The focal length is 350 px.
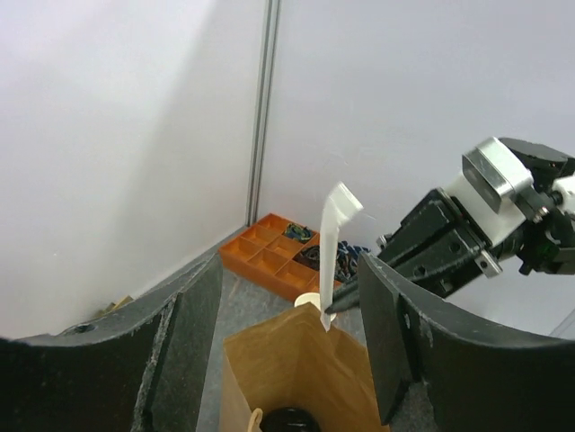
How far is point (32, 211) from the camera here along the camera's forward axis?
1.802 feet

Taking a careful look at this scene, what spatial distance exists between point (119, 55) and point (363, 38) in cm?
52.1

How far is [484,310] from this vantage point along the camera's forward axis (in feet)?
2.986

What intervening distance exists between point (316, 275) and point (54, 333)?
57.0 cm

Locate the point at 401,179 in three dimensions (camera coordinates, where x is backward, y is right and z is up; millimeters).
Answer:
(-888, 274, 95)

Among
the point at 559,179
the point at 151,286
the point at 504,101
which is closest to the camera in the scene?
the point at 559,179

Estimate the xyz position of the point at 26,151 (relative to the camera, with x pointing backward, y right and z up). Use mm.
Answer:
(-512, -391, 96)

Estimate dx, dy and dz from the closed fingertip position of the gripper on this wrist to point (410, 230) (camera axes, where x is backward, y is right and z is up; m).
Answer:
(-0.136, 0.097, 0.008)

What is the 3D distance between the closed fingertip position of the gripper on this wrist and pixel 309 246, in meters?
0.850

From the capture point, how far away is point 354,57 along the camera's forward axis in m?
0.827

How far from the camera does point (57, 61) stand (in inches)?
19.94

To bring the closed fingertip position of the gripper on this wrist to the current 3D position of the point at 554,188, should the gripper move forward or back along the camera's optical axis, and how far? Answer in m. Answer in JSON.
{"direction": "forward", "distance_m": 0.141}

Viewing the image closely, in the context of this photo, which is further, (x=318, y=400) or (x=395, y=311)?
(x=318, y=400)

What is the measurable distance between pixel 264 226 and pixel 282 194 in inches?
4.37

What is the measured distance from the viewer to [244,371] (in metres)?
0.434

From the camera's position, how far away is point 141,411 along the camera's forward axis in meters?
0.072

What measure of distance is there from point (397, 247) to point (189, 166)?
2.127ft

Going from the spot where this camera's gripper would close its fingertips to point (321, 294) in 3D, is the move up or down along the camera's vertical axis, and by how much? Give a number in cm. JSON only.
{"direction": "down", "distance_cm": 4.2}

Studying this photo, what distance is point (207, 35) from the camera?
28.95 inches

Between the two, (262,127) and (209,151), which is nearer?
(209,151)

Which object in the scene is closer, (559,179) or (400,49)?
(559,179)

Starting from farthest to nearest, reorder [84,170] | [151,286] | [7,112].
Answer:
[151,286]
[84,170]
[7,112]

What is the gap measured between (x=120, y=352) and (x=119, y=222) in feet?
2.361

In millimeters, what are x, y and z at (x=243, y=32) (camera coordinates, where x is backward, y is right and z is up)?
(-830, -116, 437)

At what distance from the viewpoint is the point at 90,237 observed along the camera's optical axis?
0.659m

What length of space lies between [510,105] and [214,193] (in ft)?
2.362

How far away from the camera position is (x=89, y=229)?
2.135 ft
